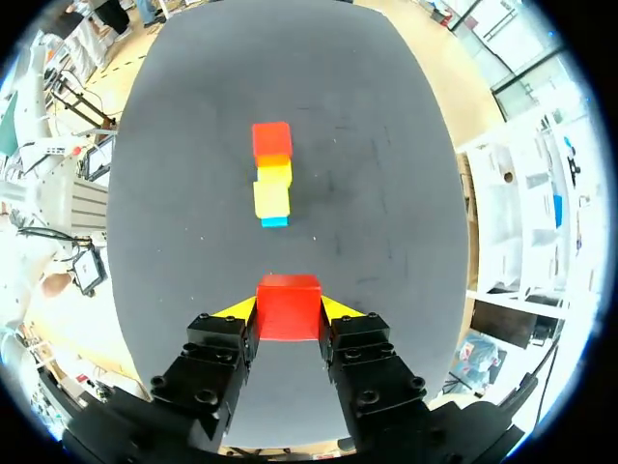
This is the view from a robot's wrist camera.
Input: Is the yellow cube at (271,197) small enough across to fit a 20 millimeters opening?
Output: no
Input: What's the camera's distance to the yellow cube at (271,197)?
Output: 18.2 centimeters
